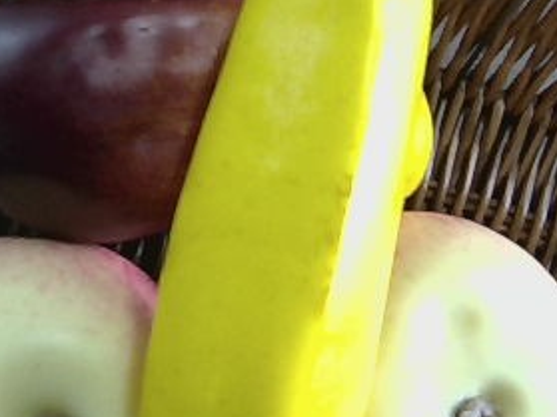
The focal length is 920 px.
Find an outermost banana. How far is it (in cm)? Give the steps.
Pixel: (316, 138)
Edges: (174, 224), (390, 265)
Apparent size = √((390 - 174)² + (265 - 224)²) = 220 px
Actual size ≈ 4.2 cm
Depth = focal length × actual size / apparent size = 920 × 4.2 / 220 = 17.6 cm
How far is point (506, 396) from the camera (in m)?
0.19
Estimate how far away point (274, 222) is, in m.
0.16
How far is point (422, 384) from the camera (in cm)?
18.9
